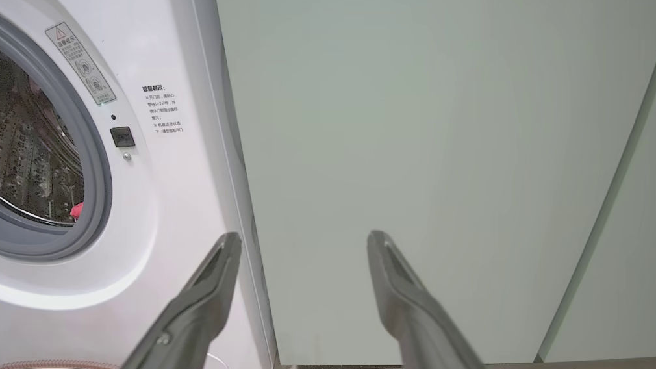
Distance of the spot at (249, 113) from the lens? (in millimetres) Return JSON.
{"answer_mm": 339}

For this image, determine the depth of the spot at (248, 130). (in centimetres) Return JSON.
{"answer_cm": 34.6}

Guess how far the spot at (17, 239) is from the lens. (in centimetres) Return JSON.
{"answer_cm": 43.7}

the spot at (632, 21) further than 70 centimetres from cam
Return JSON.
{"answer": false}

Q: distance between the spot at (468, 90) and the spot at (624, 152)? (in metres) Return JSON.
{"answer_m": 0.199}

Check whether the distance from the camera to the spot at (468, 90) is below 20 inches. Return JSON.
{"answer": true}

